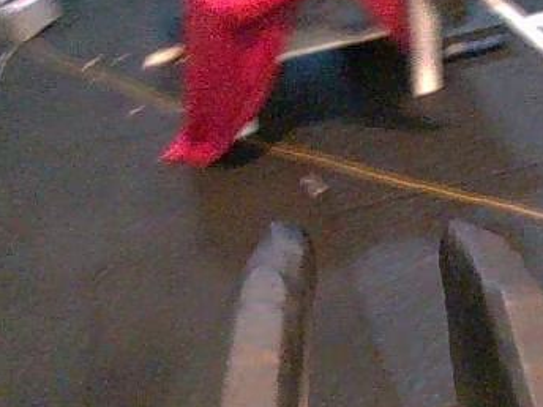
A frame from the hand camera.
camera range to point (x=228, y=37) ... 1.065 meters
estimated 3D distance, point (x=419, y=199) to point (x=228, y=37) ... 0.439 meters
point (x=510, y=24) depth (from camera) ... 1.534 meters
